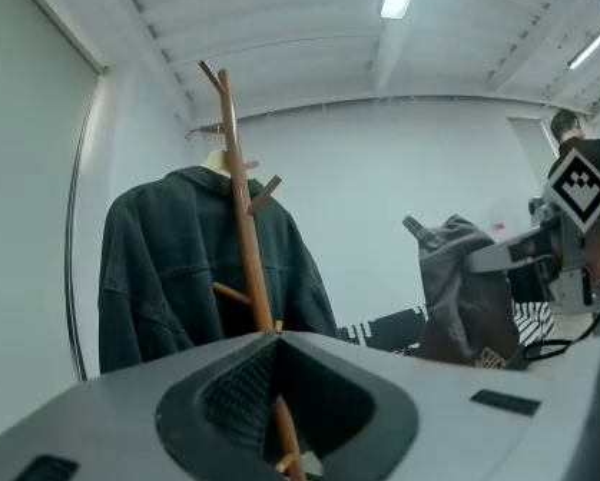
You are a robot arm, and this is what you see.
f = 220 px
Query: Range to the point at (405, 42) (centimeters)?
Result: about 163 cm
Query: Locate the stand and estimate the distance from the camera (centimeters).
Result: (244, 214), 41 cm
